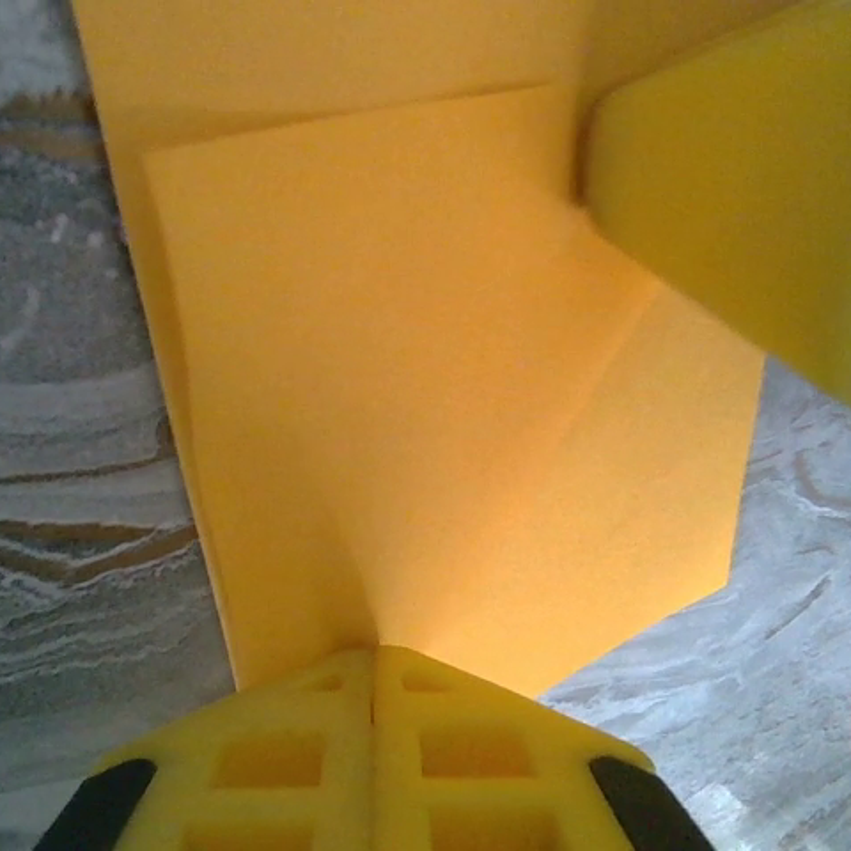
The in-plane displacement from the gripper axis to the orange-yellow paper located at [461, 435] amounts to 1cm right and 3cm up.
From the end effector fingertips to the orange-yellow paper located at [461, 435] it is 4cm.
